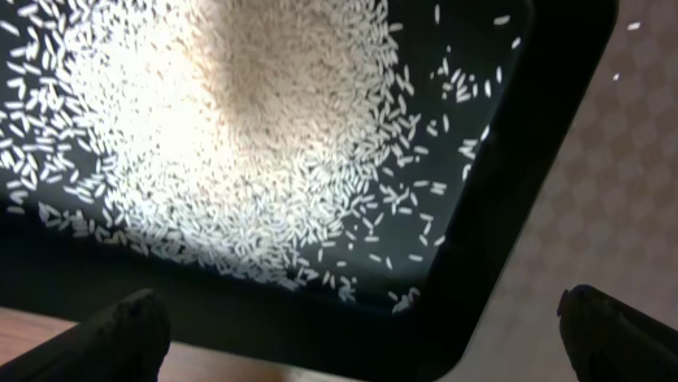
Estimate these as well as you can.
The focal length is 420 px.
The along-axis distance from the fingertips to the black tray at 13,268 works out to 2.2 inches.
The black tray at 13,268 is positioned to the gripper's left.
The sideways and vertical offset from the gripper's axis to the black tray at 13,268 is 5.3 inches to the left and 1.4 inches down.
